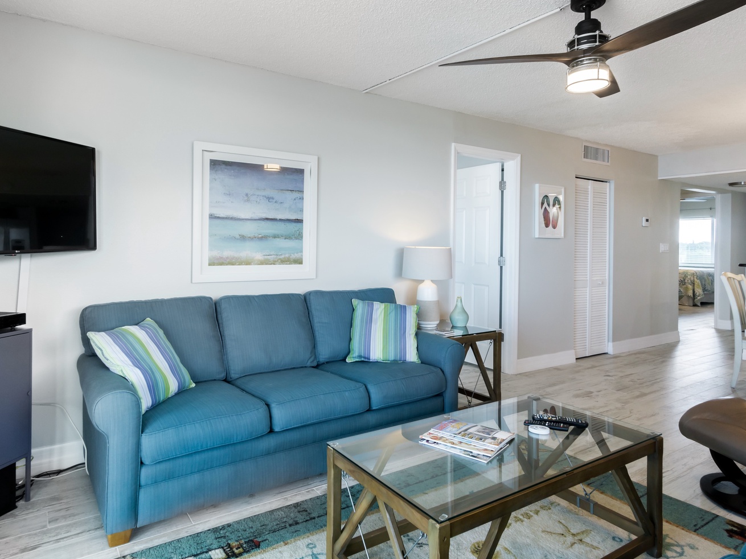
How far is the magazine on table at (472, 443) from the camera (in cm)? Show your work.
Edges: (419, 442), (514, 434)
True size across the line of sight ≈ 37.2 cm
Apparent size = sqrt((514 - 419)^2 + (442 - 434)^2) = 95 px
Focal length ≈ 500 px
Depth = focal length * true size / apparent size = 500 * 37.2 / 95 = 195.8 cm
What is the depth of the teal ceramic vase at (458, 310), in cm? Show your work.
Edges: (456, 297), (467, 325)
True size across the line of sight ≈ 22.5 cm
Apparent size = sqrt((467 - 456)^2 + (325 - 297)^2) = 30 px
Depth = focal length * true size / apparent size = 500 * 22.5 / 30 = 375.0 cm
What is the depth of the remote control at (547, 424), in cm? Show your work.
Edges: (524, 421), (569, 428)
True size across the line of sight ≈ 18.9 cm
Apparent size = sqrt((569 - 524)^2 + (428 - 421)^2) = 46 px
Depth = focal length * true size / apparent size = 500 * 18.9 / 46 = 205.4 cm
